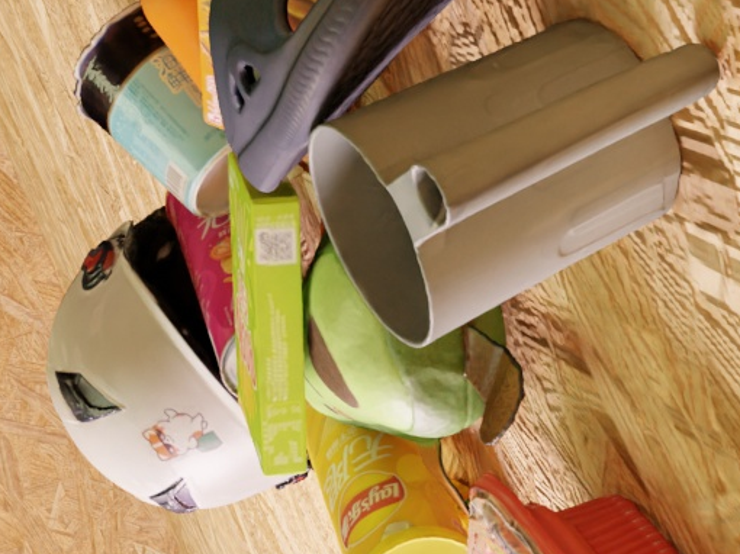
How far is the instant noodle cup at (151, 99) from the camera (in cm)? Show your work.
Edge pixels: (95, 35), (221, 215)
Physical span ≈ 14.4 cm
Span in pixels = √((221 - 95)² + (215 - 35)²) = 220 px
Focal length ≈ 1330 px
Distance from the camera = focal length · physical span / span in pixels = 1330 · 14.4 / 220 = 87.1 cm
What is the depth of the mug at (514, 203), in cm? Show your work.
Edge pixels: (338, 255), (719, 66)
Physical span ≈ 14.2 cm
Span in pixels = √((719 - 338)² + (255 - 66)²) = 425 px
Distance from the camera = focal length · physical span / span in pixels = 1330 · 14.2 / 425 = 44.4 cm
